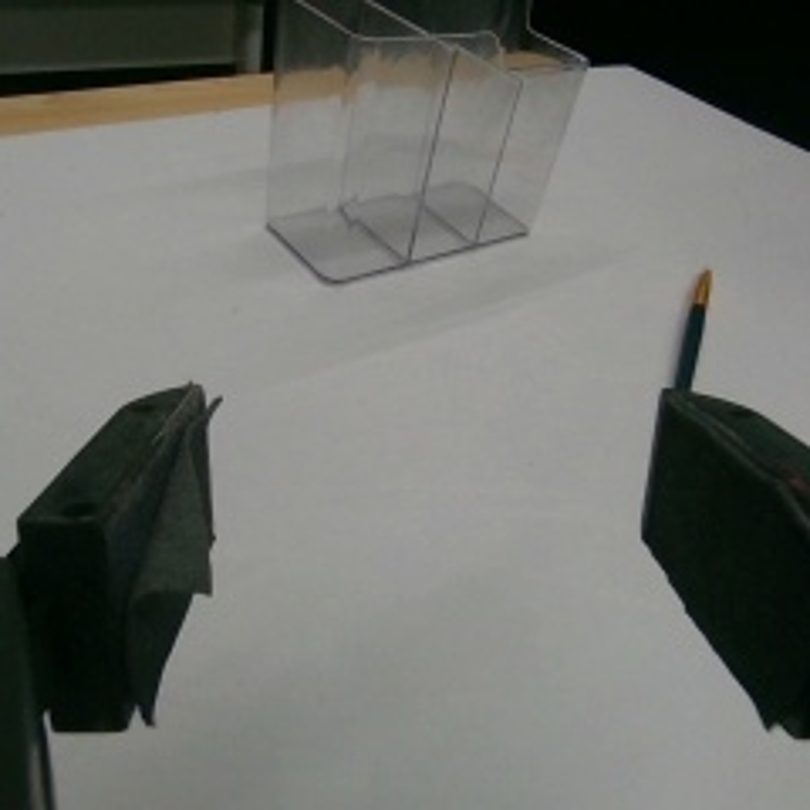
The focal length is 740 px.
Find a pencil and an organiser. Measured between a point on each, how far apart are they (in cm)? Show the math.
Pencil: at (703, 281), depth ~ 35.2 cm
Organiser: at (423, 89), depth ~ 27.3 cm
Gap across the image ~ 15.3 cm
Depth gap = 35.2 - 27.3 = 7.9 cm
Distance = sqrt(gap across the image**2 + depth gap**2) = sqrt(15.3**2 + 7.9**2) = 17.2 cm
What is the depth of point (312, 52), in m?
0.272
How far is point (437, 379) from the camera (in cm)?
28.1
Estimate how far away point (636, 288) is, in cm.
35.3
